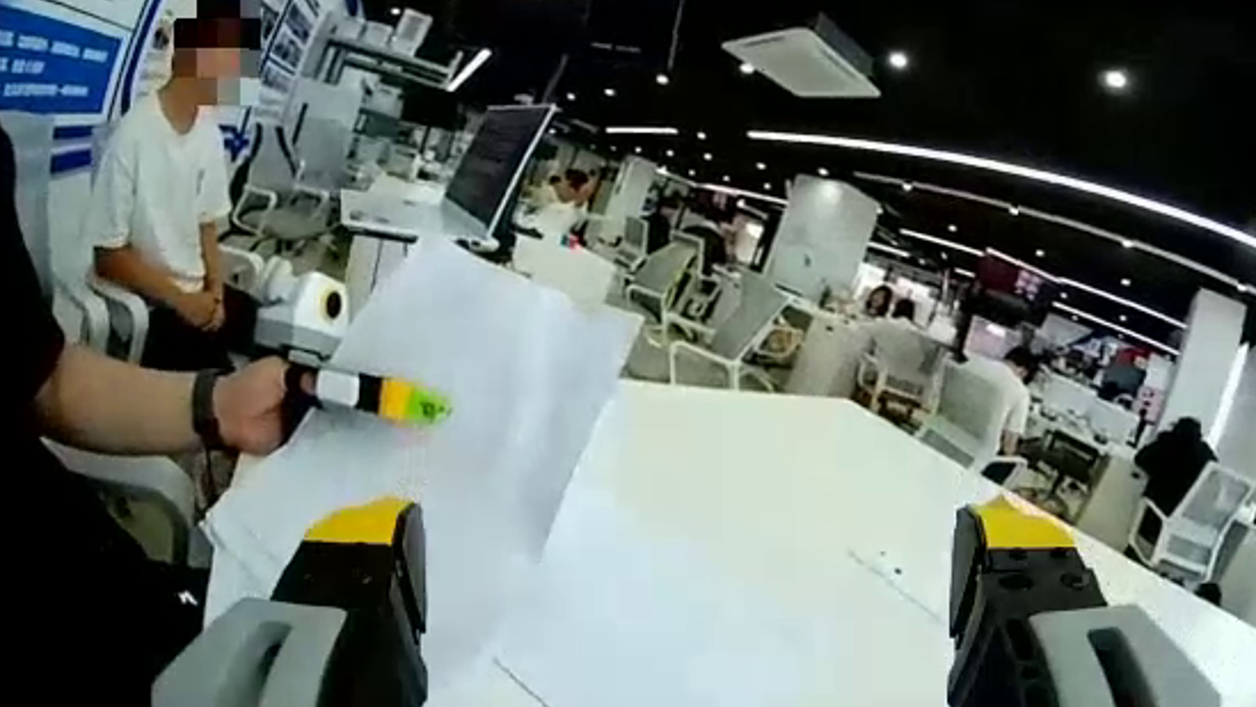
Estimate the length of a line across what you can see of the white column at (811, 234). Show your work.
Actual span: about 99.2 cm
Edge pixels: (781, 223), (863, 253)
Apparent span = sqrt((863 - 781)^2 + (253 - 223)^2) = 87 px
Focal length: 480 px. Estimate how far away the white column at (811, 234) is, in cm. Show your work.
Depth = focal length * actual span / apparent span = 480 * 99.2 / 87 = 547.3 cm
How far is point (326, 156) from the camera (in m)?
3.406
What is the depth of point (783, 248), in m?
5.342
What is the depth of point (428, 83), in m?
3.974
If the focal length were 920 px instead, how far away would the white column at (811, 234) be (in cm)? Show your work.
Depth = focal length * actual span / apparent span = 920 * 99.2 / 87 = 1049.0 cm
